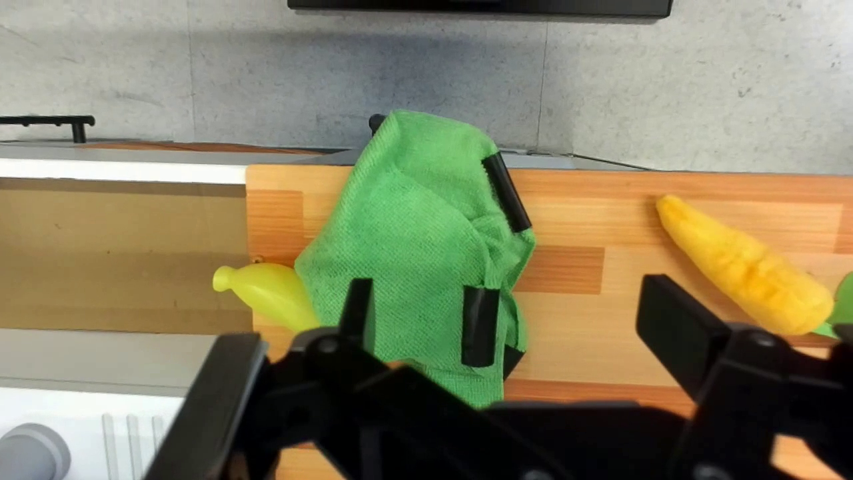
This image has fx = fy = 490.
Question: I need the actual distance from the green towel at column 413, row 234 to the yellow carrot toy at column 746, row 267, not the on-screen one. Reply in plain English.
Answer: It's about 17.5 centimetres.

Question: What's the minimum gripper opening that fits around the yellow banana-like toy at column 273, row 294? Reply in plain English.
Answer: Around 3.5 centimetres, I'd say.

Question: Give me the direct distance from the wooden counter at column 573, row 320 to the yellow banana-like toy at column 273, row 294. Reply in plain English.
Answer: I get 18.6 centimetres.

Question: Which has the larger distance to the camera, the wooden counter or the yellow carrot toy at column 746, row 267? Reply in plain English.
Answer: Farther: the wooden counter

